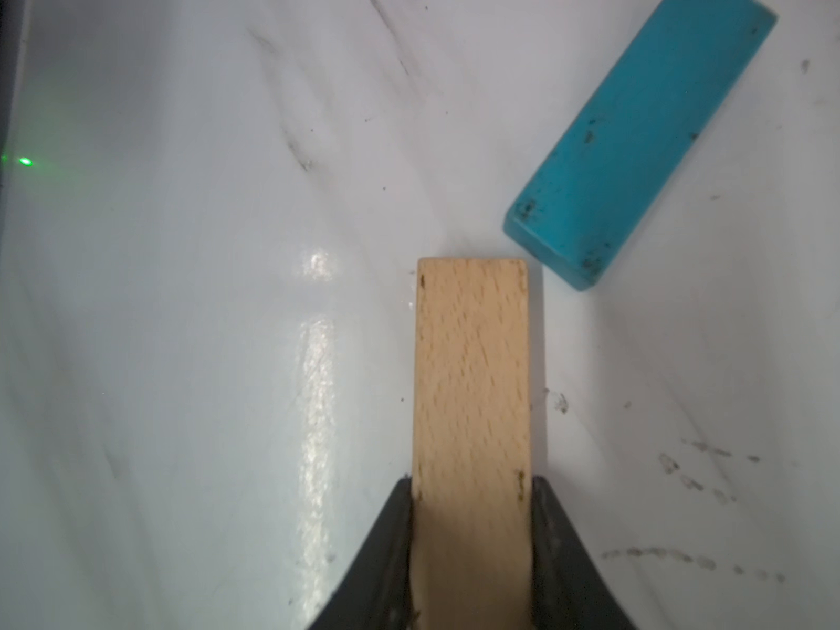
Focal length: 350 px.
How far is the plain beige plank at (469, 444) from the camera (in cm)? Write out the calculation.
Physical span ≈ 2.7 cm
Opposite edges: (413, 444), (529, 444)
Span in pixels = 529 − 413 = 116 px
Distance = focal length × physical span ÷ span in pixels = 350 × 2.7 ÷ 116 = 8.1 cm
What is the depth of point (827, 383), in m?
0.099
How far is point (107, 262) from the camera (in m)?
0.103
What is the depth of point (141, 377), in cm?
9.9
